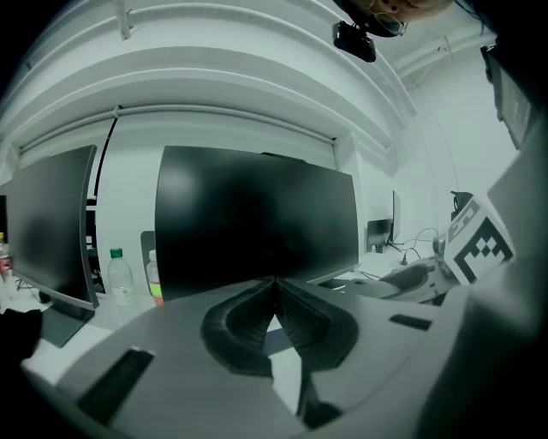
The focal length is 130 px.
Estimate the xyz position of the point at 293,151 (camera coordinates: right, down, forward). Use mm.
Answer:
(138, -491, 889)

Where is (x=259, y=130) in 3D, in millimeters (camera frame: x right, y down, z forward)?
(-100, -593, 781)

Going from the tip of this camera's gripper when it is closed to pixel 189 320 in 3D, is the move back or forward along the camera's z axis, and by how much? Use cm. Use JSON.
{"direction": "back", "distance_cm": 6.6}

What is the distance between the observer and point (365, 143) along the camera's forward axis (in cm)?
103.8

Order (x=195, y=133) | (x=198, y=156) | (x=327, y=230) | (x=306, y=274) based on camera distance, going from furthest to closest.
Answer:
(x=195, y=133) > (x=327, y=230) > (x=306, y=274) > (x=198, y=156)

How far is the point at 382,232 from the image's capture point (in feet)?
3.00

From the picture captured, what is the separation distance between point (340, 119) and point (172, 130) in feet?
4.04

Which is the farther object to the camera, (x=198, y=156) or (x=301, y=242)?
(x=301, y=242)

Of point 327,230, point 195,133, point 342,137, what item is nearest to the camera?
point 327,230

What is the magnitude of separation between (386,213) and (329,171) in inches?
52.85

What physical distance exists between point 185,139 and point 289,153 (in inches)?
26.96

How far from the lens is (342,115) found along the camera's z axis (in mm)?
928

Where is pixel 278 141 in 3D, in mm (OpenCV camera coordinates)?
(29, -546, 841)

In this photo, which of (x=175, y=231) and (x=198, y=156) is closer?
(x=175, y=231)

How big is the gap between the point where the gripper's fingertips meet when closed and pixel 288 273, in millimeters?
176

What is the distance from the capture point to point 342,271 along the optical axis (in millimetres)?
343

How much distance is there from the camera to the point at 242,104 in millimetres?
664

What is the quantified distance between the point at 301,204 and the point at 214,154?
21.7 centimetres

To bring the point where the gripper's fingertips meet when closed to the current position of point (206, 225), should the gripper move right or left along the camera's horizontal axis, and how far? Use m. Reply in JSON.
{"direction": "left", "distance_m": 0.128}

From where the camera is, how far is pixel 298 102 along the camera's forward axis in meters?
0.68

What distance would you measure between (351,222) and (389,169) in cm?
170.4

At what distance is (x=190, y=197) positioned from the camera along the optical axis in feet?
0.67

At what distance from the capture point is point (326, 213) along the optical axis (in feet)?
1.08

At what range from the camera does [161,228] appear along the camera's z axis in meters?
0.18

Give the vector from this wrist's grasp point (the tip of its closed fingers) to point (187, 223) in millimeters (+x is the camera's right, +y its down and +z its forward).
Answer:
(-159, -43, 89)

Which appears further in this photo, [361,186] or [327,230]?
[361,186]

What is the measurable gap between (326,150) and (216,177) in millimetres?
1135
